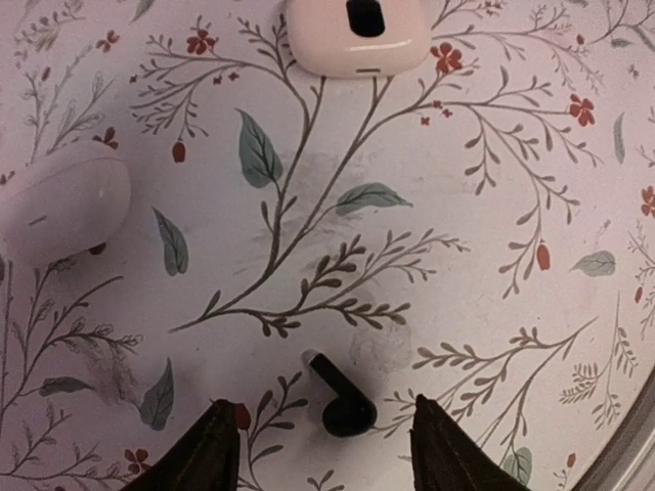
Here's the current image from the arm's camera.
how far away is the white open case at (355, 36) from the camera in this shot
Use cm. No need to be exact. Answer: ~10 centimetres
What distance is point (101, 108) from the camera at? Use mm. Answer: ~121 millimetres
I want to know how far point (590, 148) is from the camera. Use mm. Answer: ~127 millimetres
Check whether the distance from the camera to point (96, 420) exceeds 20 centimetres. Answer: No
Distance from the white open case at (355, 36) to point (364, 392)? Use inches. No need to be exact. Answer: ~5 inches
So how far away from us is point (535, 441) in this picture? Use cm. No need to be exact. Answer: ~12 centimetres
